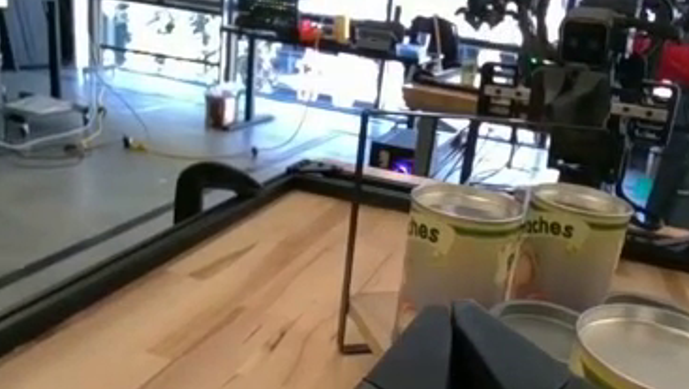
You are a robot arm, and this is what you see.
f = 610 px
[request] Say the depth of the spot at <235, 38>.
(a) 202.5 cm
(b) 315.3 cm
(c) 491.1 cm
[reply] c
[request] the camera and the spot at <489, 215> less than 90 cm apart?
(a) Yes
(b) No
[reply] a
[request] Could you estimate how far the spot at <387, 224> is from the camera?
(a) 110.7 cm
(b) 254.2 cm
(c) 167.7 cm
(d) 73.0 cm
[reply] d
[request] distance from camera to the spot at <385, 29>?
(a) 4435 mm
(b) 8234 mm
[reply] a
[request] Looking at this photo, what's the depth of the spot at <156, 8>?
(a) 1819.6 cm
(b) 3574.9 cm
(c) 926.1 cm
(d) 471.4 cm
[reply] d
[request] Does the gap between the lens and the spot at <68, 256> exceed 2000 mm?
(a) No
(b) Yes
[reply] b
